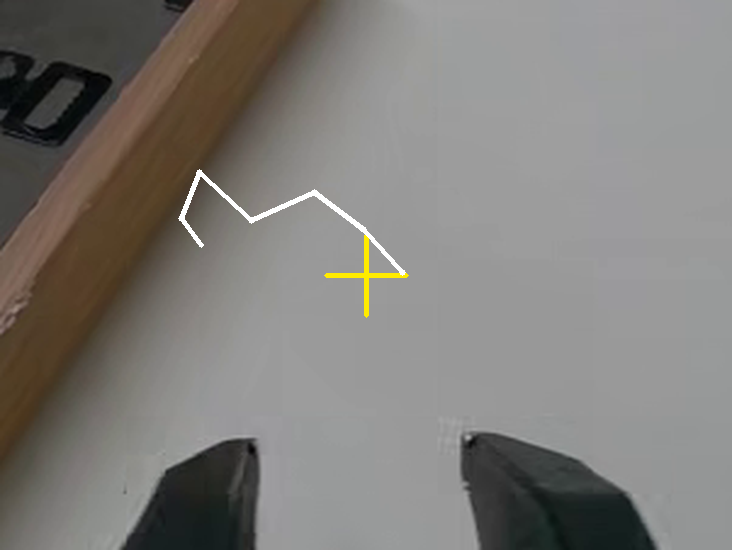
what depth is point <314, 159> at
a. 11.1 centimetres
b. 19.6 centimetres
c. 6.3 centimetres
b
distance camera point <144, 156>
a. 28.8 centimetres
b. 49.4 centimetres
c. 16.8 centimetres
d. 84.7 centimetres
c
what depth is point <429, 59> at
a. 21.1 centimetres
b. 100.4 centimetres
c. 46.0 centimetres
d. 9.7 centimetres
a
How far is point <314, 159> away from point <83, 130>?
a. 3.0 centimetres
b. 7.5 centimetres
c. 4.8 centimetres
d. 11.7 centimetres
c
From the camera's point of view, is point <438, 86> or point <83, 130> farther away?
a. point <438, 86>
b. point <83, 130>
a
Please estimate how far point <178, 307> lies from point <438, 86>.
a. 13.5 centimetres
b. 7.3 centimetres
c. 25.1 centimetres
b
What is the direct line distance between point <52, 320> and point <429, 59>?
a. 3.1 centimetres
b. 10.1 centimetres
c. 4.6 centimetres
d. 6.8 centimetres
b
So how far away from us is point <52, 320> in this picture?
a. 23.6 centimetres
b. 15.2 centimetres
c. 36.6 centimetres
b
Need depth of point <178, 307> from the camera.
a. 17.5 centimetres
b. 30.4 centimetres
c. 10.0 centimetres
a
